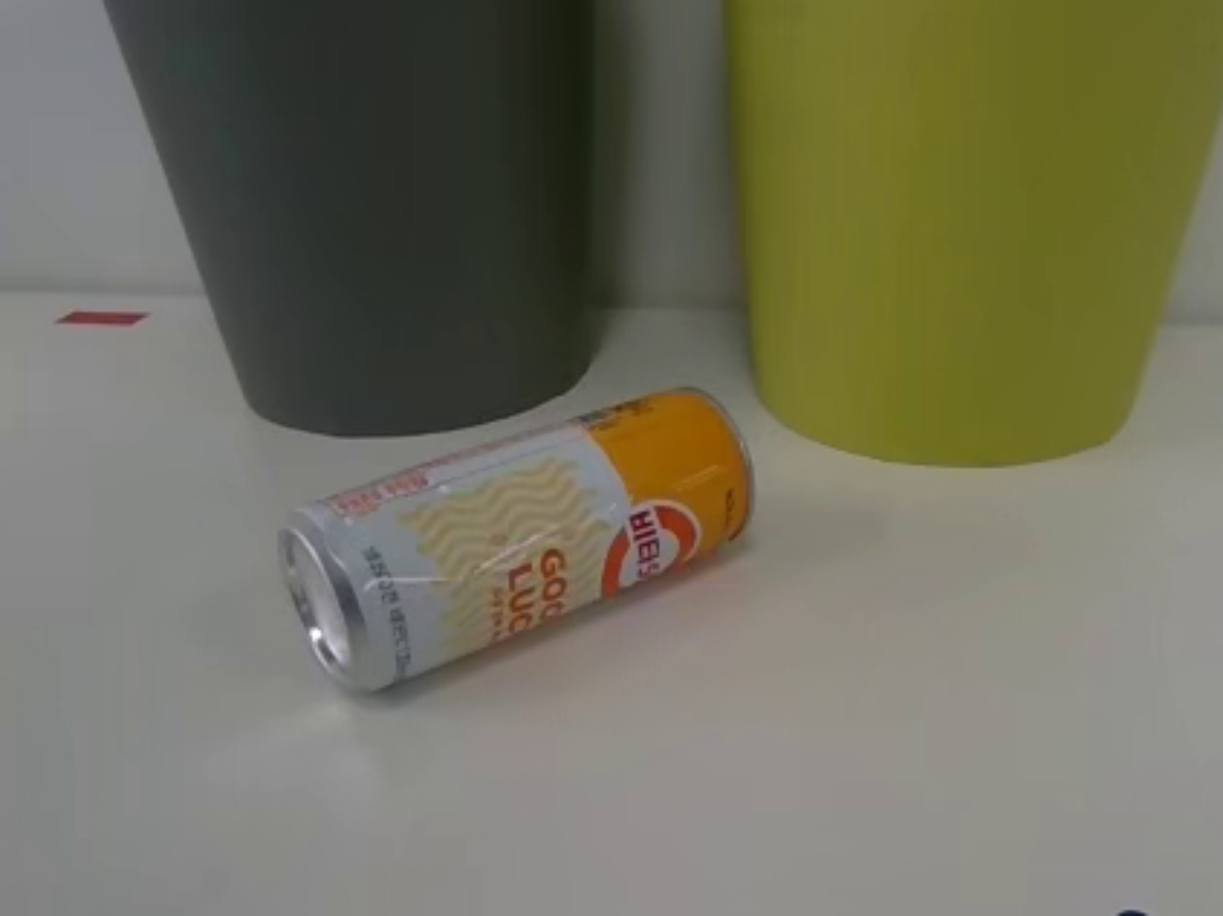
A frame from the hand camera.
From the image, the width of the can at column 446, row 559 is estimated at 5.1 cm.
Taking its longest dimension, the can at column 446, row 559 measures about 13.8 cm.
